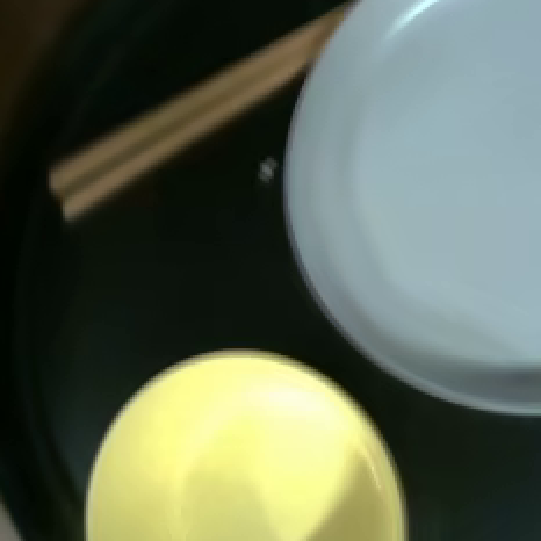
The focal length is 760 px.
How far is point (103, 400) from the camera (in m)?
0.348
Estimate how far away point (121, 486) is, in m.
0.295
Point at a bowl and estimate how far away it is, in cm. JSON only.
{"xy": [244, 525], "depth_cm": 30.6}
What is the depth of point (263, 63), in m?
0.337
